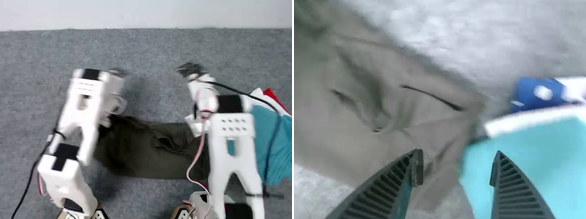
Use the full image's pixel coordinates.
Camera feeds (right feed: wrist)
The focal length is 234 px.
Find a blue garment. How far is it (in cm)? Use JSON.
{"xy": [560, 93], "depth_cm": 20.6}
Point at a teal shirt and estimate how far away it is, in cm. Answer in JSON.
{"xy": [529, 166], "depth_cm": 18.2}
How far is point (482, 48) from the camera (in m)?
0.21
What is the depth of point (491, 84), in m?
0.22
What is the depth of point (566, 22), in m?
0.21
